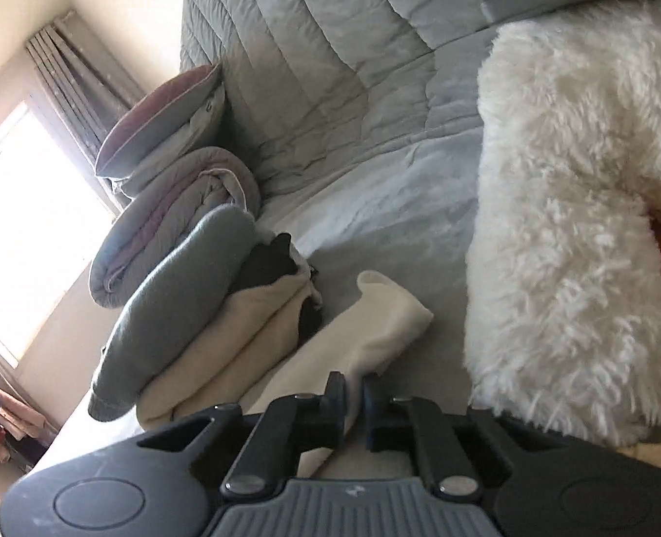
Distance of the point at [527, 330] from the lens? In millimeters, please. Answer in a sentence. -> The estimated depth of the point at [527, 330] from the camera is 81 millimetres.
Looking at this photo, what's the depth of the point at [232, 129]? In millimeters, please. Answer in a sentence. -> The estimated depth of the point at [232, 129] from the camera is 943 millimetres.
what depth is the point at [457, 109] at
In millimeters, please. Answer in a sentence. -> The camera is separated from the point at [457, 109] by 346 millimetres.
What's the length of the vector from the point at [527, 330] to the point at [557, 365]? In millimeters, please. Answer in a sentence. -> In the real scene, the point at [527, 330] and the point at [557, 365] are separated by 12 millimetres, point to point.
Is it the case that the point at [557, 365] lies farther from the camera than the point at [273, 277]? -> Nope
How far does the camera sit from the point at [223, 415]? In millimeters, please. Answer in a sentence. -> The camera is separated from the point at [223, 415] by 81 millimetres.
